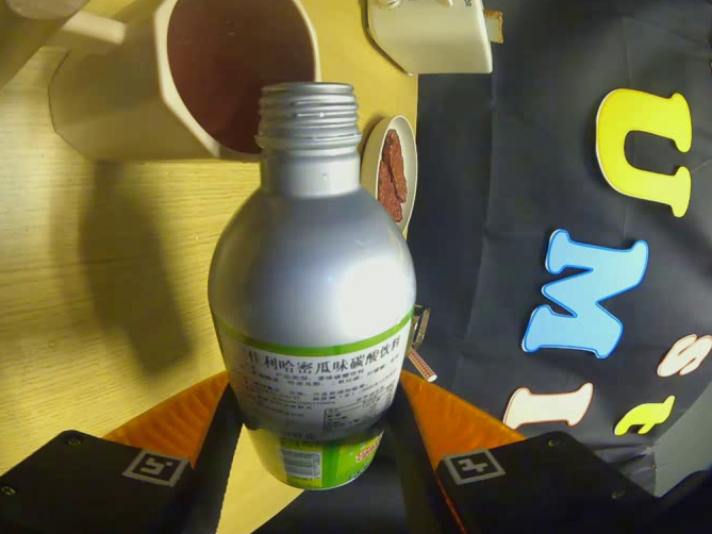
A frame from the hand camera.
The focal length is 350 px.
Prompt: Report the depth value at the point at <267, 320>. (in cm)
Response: 8

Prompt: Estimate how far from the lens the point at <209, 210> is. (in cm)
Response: 25

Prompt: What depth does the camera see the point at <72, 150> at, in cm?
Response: 14

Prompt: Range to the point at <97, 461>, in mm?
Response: 60

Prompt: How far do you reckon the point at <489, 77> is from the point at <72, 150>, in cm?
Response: 77

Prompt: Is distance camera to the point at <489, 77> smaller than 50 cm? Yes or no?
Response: No.

